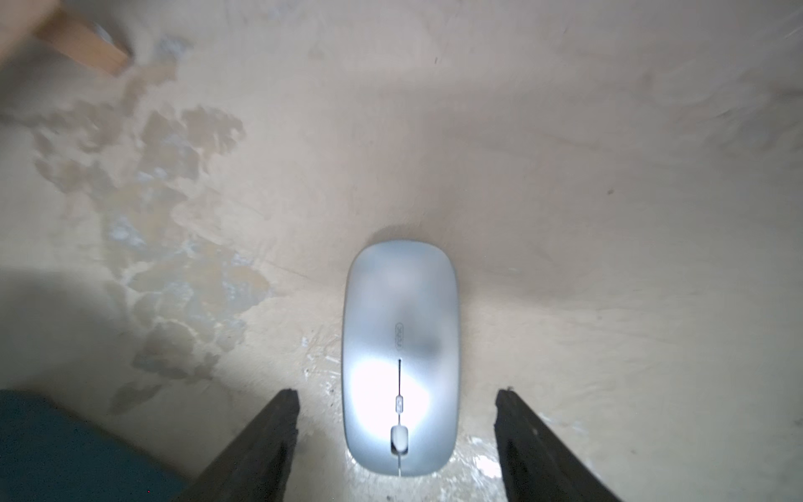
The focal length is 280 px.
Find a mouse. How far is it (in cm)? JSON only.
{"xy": [400, 375], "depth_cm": 13.4}
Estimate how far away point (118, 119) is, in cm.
16.5
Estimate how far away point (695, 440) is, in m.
0.15
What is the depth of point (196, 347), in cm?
16.1
